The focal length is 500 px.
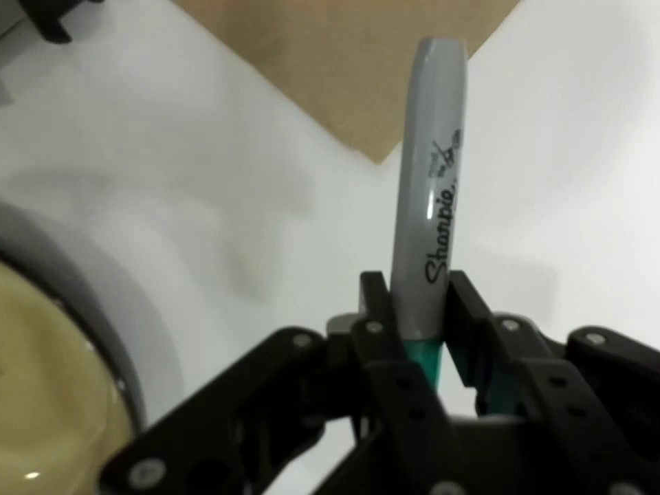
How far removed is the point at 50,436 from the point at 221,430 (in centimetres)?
23.2

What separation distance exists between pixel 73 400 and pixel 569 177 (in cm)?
26.7

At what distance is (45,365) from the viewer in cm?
25.8

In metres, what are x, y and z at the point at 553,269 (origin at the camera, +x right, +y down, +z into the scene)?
(0.103, 0.010, 0.236)

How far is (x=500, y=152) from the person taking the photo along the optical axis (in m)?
0.221

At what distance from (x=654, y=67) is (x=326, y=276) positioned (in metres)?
0.163

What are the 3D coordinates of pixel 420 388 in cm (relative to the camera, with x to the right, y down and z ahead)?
(1.7, 2.7, 9.6)

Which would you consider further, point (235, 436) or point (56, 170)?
point (56, 170)

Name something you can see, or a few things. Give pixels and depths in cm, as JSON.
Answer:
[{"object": "brown sheet", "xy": [315, 55], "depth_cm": 21.2}]

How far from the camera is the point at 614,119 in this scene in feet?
0.700

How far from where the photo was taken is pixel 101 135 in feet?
0.750

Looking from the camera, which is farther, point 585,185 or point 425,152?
point 585,185

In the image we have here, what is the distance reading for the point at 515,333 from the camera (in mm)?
125

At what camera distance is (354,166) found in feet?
0.744

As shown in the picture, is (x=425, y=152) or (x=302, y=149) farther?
(x=302, y=149)

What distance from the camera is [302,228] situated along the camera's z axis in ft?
0.781

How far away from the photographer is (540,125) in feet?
0.709

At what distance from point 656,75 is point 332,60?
0.132 metres
